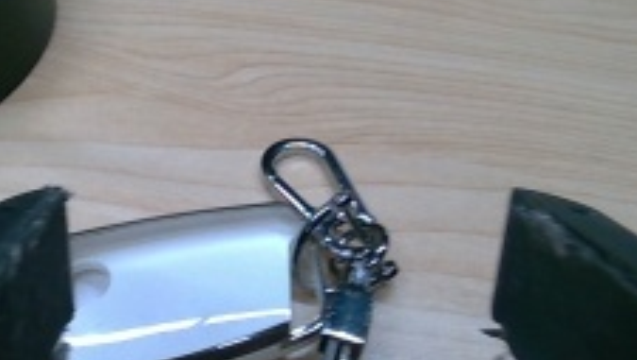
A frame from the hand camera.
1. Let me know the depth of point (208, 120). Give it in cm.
18.8
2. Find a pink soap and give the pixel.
Not found
